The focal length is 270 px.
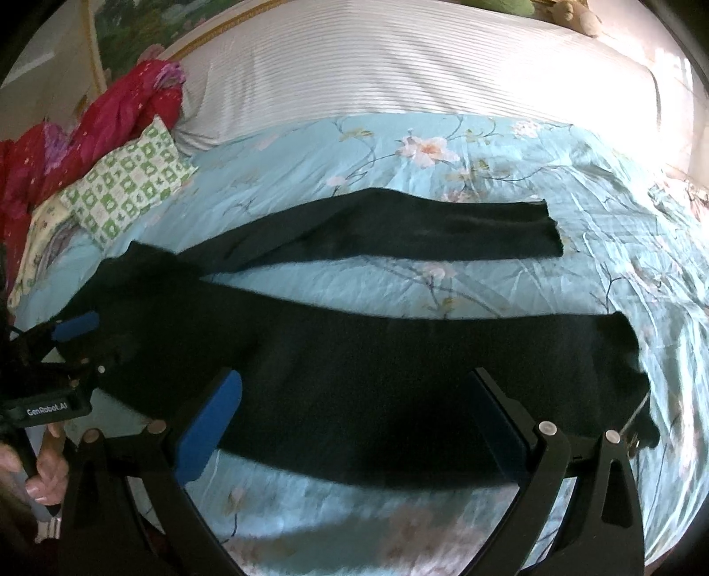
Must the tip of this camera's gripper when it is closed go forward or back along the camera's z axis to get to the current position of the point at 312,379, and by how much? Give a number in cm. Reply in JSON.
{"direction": "forward", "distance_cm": 4.5}

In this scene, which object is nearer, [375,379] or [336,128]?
[375,379]

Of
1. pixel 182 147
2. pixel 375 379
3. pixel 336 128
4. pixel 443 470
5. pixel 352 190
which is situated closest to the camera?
pixel 443 470

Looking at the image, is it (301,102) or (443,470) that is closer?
(443,470)

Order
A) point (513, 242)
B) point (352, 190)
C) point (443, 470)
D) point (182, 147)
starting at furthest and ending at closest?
point (182, 147) → point (352, 190) → point (513, 242) → point (443, 470)

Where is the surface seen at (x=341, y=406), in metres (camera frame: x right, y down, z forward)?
(-0.007, 0.068, 0.157)

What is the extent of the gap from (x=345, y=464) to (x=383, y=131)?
52.8cm

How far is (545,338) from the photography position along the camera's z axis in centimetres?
14.1

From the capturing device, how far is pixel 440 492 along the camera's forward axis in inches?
4.29

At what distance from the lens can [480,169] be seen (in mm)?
341

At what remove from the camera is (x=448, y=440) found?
126mm

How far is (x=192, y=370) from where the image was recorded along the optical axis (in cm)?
19.7

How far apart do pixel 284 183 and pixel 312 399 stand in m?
0.379

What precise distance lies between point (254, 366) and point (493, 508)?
0.181 meters

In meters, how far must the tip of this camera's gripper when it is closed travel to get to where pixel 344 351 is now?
0.055

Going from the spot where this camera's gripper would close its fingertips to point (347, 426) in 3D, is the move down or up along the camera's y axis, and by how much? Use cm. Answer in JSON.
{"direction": "down", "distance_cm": 4.1}

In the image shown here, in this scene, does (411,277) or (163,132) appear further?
(163,132)

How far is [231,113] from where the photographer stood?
558mm

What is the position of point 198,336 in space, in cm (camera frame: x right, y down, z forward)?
(-14.0, 3.8, 22.0)

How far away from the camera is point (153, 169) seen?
1.660 feet

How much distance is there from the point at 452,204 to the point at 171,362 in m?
0.332

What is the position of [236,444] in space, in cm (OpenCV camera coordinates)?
(-7.8, 10.1, 15.3)

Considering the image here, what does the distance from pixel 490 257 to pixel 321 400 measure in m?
0.179

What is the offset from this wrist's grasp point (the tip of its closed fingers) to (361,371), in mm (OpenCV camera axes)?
(5, 13, 40)

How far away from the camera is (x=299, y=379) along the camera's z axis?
176 mm

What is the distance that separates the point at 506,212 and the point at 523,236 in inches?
2.23

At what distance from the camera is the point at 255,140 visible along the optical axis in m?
0.579
